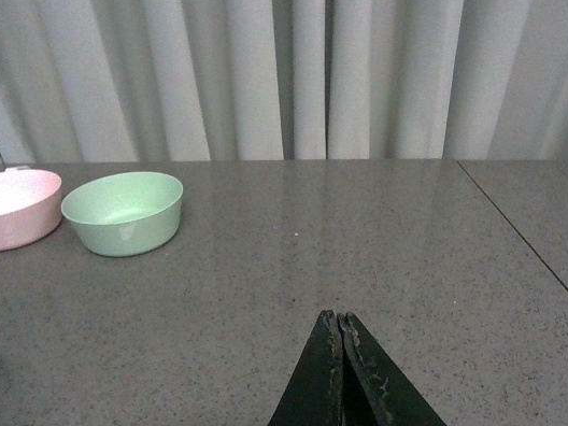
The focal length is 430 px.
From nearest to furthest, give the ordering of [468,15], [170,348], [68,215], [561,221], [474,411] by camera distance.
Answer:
[474,411] → [170,348] → [68,215] → [561,221] → [468,15]

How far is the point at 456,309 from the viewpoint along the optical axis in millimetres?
346

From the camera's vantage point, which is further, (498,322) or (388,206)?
(388,206)

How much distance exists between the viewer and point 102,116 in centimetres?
61.9

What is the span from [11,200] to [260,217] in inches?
11.48

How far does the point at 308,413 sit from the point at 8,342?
1.120 feet

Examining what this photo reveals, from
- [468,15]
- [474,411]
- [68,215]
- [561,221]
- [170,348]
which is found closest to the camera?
[474,411]

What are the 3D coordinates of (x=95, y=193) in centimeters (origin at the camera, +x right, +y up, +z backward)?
(-20.7, 2.2, -47.1)

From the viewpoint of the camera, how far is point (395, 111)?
63.5 cm

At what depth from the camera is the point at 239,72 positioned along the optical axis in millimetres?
585

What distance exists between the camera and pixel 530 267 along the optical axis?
39.4 centimetres

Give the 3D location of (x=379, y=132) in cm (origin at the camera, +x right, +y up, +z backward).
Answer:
(14.4, 12.1, -64.9)

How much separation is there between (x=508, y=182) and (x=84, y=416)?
0.539 meters

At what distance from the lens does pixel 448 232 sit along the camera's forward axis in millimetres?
450

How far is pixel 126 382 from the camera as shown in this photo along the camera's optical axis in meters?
0.288

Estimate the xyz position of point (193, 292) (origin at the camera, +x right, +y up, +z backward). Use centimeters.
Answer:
(-7.9, -6.9, -37.1)

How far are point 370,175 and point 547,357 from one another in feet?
1.080

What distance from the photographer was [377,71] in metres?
0.598

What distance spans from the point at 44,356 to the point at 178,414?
0.120 m

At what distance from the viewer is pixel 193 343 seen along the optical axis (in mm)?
318

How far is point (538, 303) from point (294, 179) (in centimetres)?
32.2

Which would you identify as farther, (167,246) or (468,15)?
(468,15)

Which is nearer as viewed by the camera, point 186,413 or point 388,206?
point 186,413
